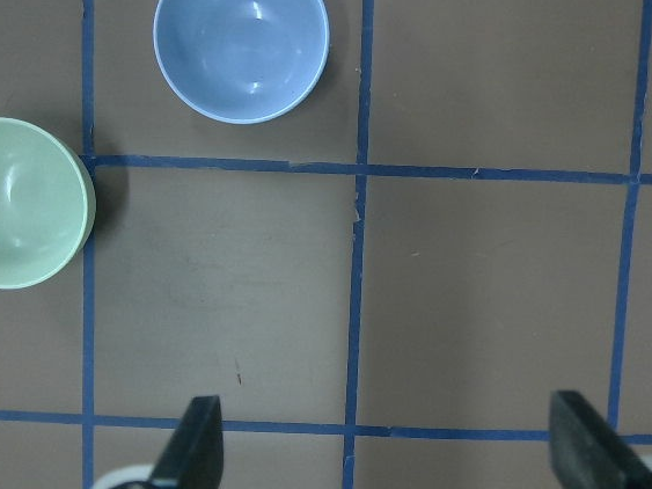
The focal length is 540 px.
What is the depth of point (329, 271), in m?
0.48
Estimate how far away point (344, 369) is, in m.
0.49
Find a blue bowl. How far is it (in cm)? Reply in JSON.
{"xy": [241, 33], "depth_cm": 45.6}
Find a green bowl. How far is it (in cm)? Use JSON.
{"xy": [20, 202], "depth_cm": 47.1}
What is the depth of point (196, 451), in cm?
12.0
